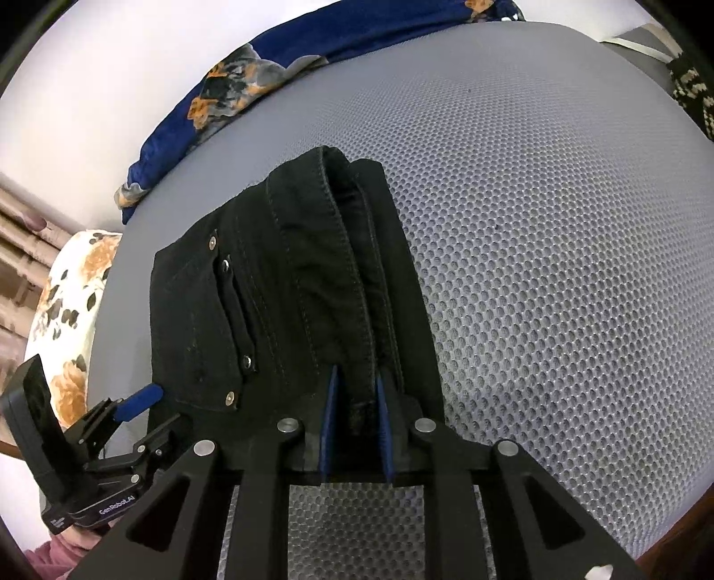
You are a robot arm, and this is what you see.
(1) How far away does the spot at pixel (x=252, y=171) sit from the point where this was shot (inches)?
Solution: 11
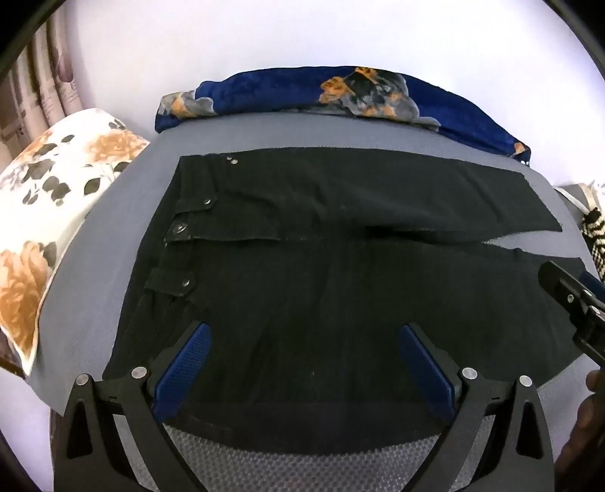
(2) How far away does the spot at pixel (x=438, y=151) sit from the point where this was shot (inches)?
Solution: 15
